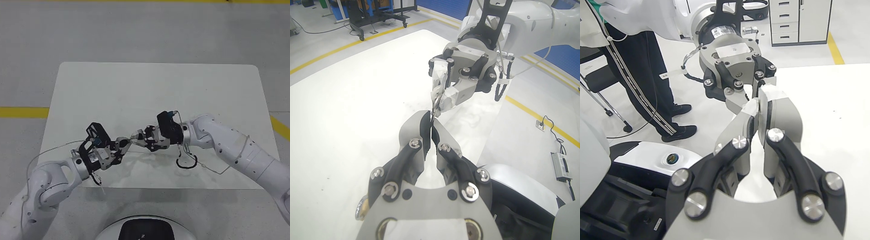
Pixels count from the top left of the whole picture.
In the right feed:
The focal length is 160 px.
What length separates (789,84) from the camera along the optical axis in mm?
435

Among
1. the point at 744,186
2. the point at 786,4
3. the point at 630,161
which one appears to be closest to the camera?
the point at 744,186

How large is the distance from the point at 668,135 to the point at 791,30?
2005 mm

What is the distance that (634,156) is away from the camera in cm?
79.6

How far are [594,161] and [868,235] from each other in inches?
20.61

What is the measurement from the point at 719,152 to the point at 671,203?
0.03 m

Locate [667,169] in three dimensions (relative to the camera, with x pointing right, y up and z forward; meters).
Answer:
(-0.224, -0.197, 0.700)

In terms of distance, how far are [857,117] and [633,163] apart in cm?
84.3

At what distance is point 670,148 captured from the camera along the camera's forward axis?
792 millimetres

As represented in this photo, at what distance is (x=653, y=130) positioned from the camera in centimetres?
150.7

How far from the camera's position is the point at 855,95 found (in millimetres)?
335

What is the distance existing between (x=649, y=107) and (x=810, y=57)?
1873 millimetres

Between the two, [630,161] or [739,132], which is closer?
[739,132]

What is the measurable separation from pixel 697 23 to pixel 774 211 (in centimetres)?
24.2

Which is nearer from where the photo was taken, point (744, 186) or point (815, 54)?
point (744, 186)

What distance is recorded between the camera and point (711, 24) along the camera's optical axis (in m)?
0.20

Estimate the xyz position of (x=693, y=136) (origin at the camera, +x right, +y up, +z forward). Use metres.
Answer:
(-0.244, -0.123, 1.344)

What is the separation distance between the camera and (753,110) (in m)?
0.10

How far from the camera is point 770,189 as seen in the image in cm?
26.9

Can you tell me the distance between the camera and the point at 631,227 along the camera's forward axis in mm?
662

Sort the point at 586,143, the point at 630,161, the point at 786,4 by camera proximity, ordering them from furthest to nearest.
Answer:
the point at 786,4 → the point at 630,161 → the point at 586,143

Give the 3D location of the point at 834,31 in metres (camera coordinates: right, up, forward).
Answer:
(1.765, 1.409, 2.140)

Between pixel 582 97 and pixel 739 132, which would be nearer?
pixel 739 132
